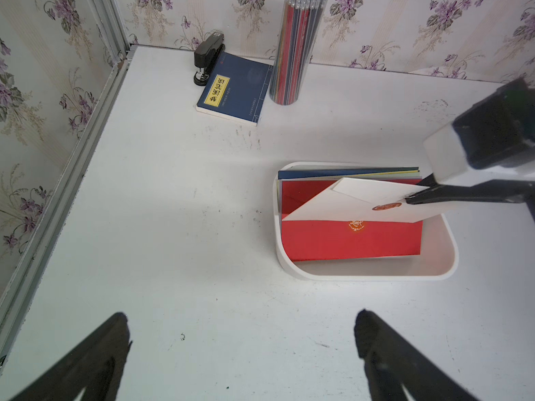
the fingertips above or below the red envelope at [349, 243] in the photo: Below
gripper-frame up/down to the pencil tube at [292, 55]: 11 centimeters up
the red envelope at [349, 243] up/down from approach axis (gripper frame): 12 centimeters down
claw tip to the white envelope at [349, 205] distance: 21 centimeters
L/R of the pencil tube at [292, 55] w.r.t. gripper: Right
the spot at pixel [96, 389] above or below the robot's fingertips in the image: Below
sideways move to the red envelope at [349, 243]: 15 centimeters right
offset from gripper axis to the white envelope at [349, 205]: 12 centimeters right; 4 centimeters down
